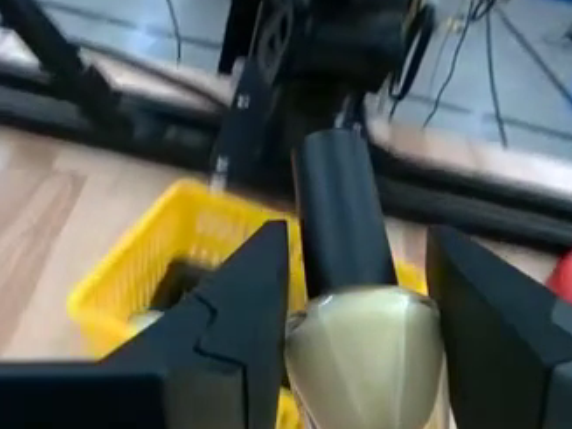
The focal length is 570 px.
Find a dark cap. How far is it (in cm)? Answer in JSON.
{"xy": [336, 212], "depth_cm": 10.2}
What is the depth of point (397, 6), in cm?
36.6
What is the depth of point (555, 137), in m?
2.877
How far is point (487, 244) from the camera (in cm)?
45.5
